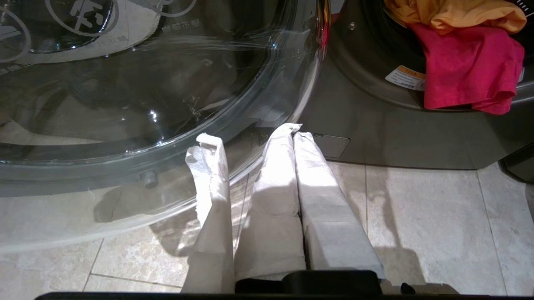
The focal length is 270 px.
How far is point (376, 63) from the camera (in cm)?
49.6
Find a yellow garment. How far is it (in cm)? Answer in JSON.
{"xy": [447, 15], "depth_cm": 47.7}
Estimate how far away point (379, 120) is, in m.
0.599
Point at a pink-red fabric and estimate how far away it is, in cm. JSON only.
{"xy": [475, 55], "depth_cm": 45.6}
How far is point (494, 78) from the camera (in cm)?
45.1
